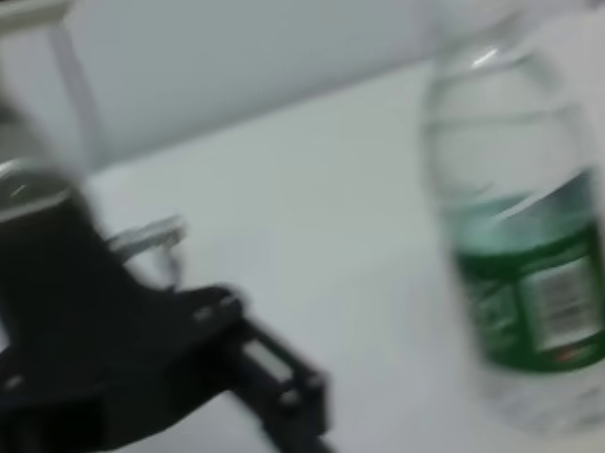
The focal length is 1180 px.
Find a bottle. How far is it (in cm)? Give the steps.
Location: (512, 172)
Edge pixels: (440, 215), (596, 180)
Apparent size = √((596 − 440)² + (215 − 180)²) = 160 px
Physical size ≈ 5.6 cm
Depth = focal length × physical size / apparent size = 1180 × 5.6 / 160 = 41.3 cm
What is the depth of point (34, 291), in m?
0.363
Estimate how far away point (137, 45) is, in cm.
88.0
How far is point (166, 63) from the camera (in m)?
0.888
